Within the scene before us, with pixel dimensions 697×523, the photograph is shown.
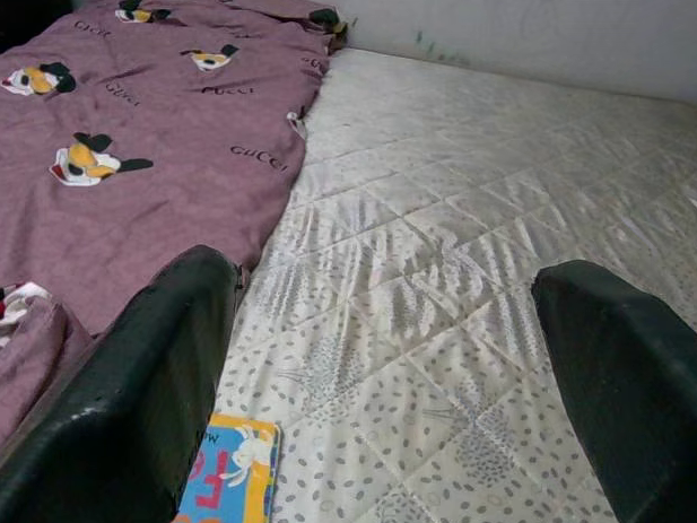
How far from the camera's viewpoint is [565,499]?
405mm

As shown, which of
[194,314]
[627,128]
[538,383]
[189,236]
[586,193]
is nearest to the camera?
[194,314]

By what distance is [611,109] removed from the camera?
3.901 ft

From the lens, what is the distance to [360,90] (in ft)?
3.445

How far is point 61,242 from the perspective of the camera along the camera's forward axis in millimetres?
530

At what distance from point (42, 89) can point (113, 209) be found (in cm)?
40.8

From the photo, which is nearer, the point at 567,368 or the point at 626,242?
the point at 567,368

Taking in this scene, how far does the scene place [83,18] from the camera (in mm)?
1049

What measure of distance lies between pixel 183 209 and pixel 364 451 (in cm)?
38.3

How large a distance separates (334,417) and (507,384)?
192mm

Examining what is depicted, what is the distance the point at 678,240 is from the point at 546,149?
307 millimetres

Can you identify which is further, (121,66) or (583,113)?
(583,113)

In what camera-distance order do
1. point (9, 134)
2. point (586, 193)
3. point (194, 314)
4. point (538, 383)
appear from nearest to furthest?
point (194, 314) < point (538, 383) < point (9, 134) < point (586, 193)

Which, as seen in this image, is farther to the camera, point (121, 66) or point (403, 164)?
point (121, 66)

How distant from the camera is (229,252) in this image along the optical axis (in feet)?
1.773

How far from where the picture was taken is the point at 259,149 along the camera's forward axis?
0.738 metres

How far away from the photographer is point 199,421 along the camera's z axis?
0.268 feet

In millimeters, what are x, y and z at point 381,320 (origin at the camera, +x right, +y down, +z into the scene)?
(39, 69, 534)

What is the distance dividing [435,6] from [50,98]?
96.2 centimetres

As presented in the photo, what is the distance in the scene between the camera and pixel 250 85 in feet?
2.987

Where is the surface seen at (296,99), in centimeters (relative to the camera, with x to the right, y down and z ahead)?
(-10.2, -31.9, 89.5)

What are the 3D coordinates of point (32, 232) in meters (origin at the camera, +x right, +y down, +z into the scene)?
(-0.369, -0.034, 0.533)
